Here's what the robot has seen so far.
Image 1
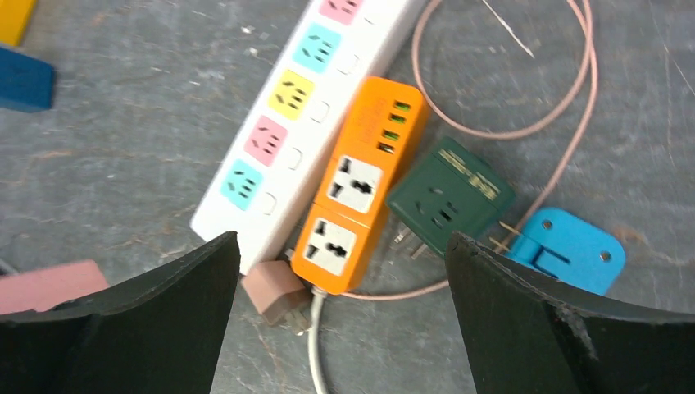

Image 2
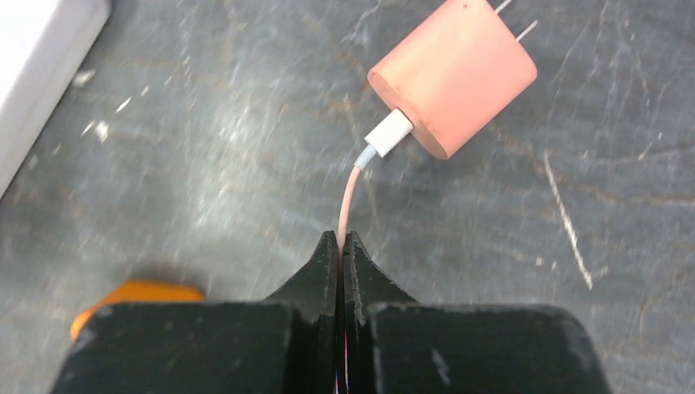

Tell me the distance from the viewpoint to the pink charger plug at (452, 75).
That's 4.5 inches.
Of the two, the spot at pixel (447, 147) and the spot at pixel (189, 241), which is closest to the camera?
Closer: the spot at pixel (447, 147)
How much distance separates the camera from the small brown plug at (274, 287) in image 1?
That's 10.4 inches.
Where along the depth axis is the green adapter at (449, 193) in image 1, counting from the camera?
I'd estimate 8.1 inches.
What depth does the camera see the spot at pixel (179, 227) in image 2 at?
Maybe 6.9 inches.
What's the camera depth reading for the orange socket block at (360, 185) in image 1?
The camera is 10.1 inches from the orange socket block at (360, 185) in image 1.
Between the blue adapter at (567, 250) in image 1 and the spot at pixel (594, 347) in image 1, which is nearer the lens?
I'd say the spot at pixel (594, 347) in image 1.
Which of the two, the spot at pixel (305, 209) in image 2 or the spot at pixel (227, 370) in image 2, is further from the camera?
The spot at pixel (305, 209) in image 2 is farther.
